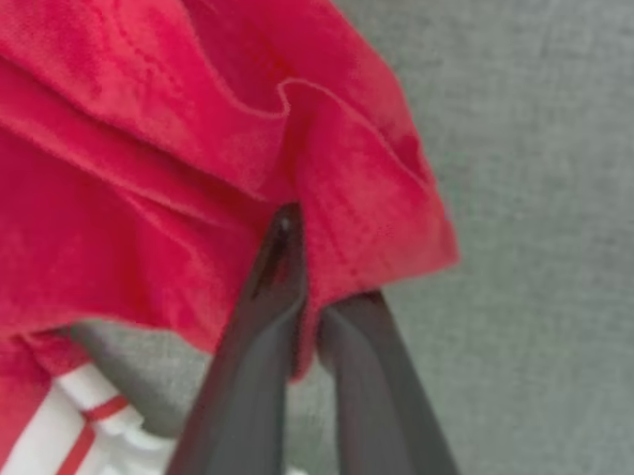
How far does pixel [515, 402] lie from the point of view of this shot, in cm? 14 centimeters
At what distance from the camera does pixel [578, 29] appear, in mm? 105 millimeters
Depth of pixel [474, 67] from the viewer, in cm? 11 centimeters
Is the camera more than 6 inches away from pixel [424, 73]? No
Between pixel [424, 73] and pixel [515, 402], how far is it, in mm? 89 millimeters
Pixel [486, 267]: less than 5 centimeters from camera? No
